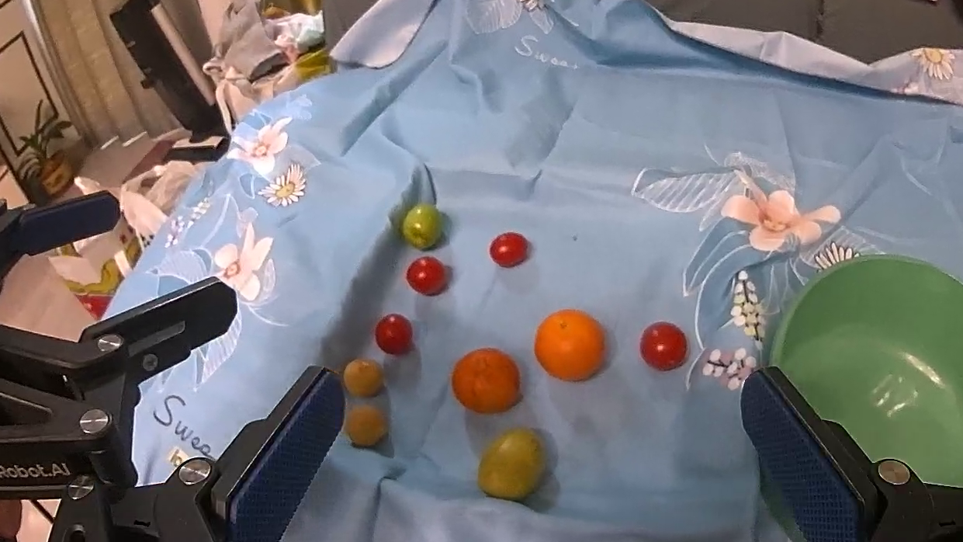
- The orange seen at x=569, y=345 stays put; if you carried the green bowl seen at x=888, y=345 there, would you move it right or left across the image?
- Left
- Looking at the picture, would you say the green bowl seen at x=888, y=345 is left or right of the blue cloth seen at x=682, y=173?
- Right
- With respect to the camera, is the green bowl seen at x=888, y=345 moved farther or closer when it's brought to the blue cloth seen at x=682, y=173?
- Farther
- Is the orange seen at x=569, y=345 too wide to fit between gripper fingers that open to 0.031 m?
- Yes
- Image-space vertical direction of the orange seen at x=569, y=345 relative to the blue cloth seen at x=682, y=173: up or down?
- Down
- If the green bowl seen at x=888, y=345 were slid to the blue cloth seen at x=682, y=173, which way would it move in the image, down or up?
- Up
